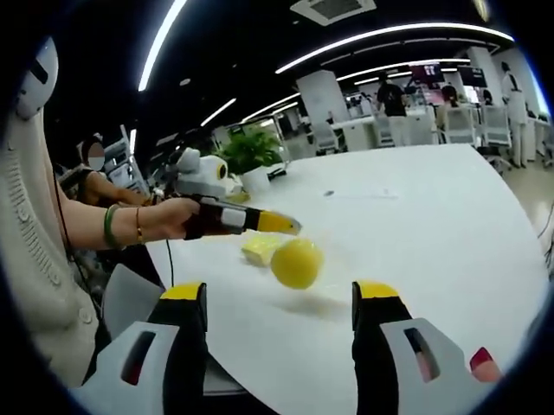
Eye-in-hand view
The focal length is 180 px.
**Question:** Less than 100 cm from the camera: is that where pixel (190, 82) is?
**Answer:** No

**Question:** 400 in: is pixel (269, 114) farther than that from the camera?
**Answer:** No

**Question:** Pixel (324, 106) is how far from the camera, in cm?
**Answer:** Maybe 473.0 cm.

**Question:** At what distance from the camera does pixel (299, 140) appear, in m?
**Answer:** Somewhere near 4.864 m.

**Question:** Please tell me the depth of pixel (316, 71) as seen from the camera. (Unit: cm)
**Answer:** About 434.4 cm.

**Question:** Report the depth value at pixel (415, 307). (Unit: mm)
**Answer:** 182 mm or so.

